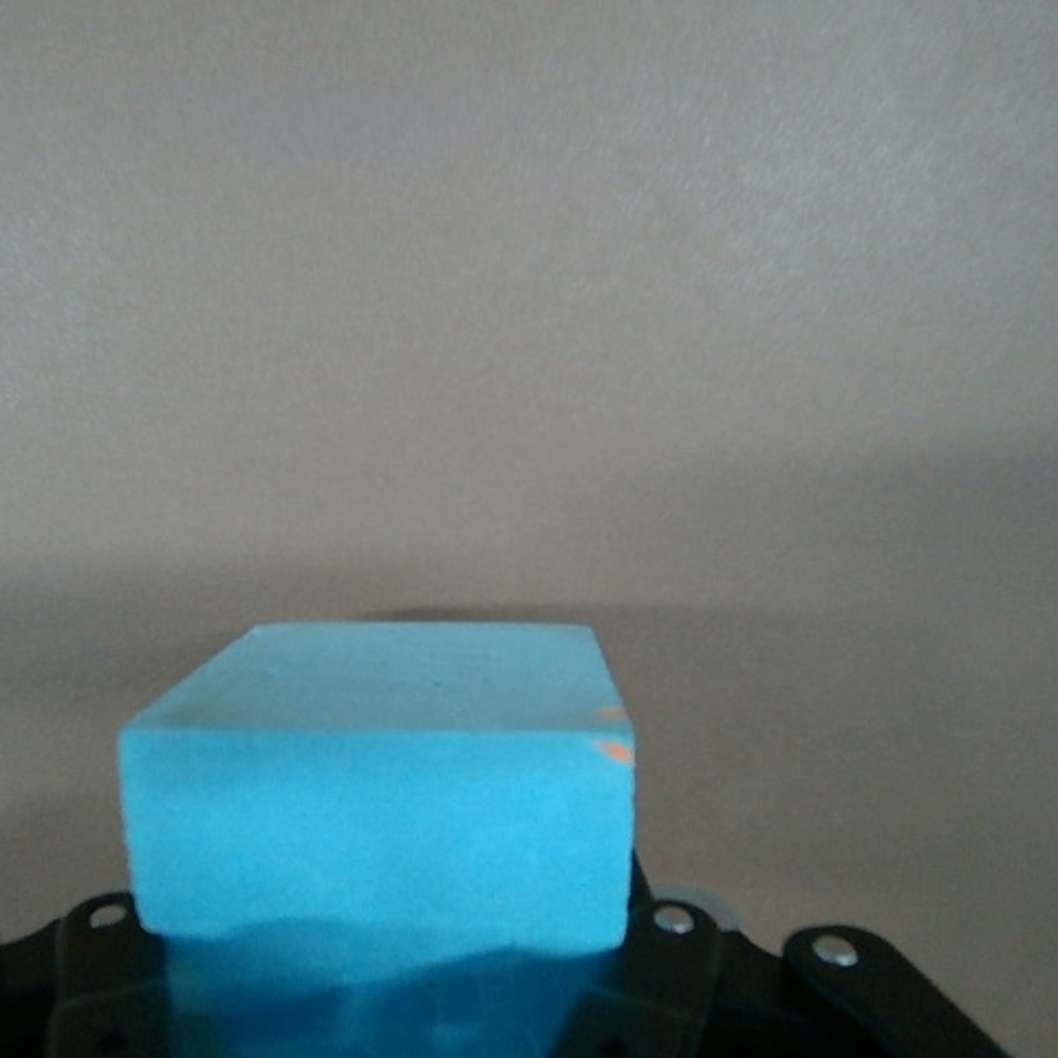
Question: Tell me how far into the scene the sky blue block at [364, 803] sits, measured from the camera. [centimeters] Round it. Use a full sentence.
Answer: From the lens, the sky blue block at [364, 803] is about 10 cm away.

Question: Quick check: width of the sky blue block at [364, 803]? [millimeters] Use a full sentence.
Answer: The sky blue block at [364, 803] is approximately 57 mm in width.

